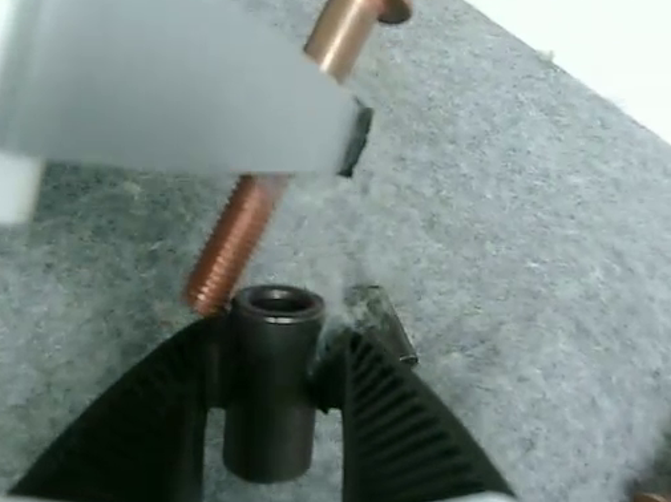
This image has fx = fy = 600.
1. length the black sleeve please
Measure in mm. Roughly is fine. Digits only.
38
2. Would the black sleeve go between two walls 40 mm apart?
yes
